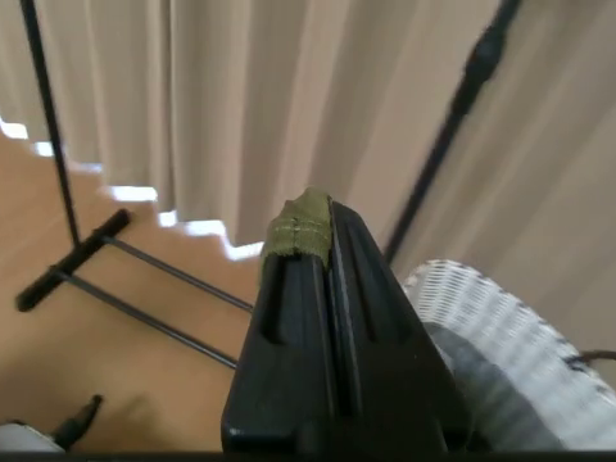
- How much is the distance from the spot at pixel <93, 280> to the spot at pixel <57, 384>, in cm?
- 26.2 cm
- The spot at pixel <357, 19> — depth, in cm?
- 73.2 cm
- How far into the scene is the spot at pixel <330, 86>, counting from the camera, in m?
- 0.825 m
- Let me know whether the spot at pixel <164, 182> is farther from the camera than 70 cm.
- yep
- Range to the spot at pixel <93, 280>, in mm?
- 1018 mm
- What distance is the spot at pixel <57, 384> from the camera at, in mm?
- 843 mm
